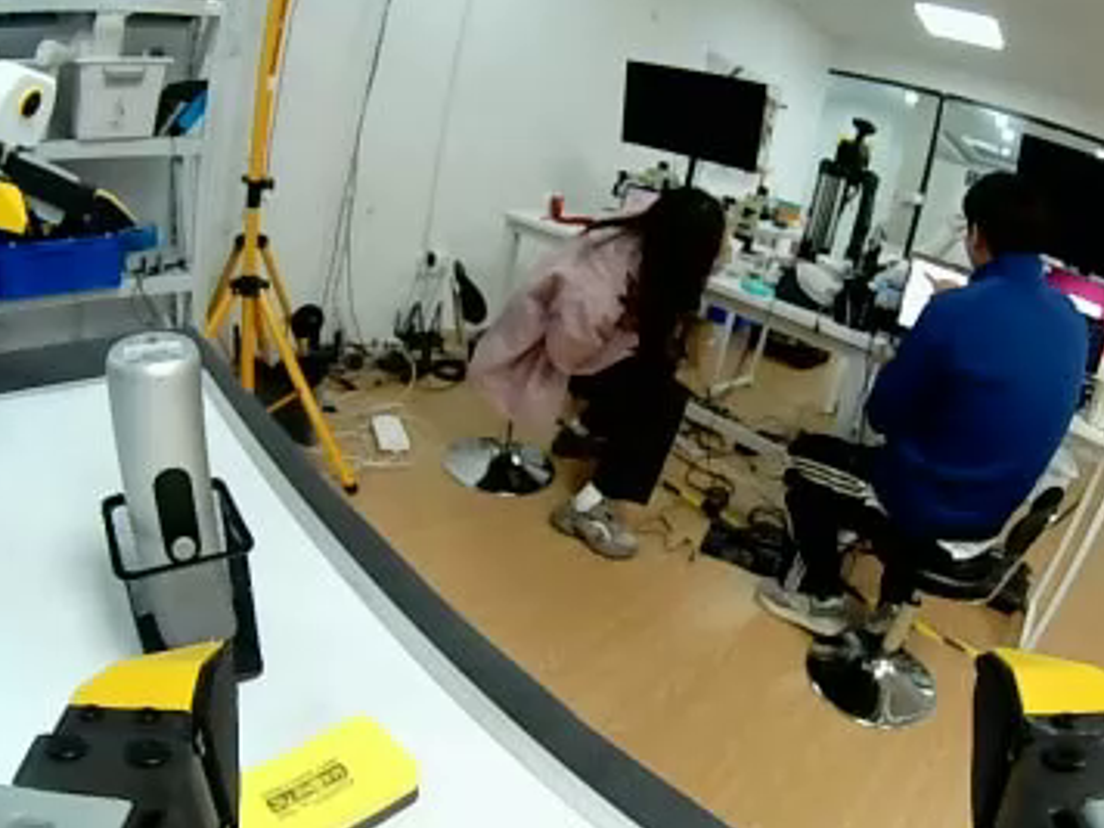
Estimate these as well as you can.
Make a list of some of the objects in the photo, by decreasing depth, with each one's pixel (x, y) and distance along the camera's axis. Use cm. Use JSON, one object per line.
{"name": "black monitor", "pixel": [721, 119], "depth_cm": 233.2}
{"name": "black office chair", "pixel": [869, 674], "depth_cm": 143.2}
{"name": "black metal holder", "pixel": [206, 581], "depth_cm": 27.8}
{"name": "silver metal cylinder", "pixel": [156, 404], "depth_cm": 25.5}

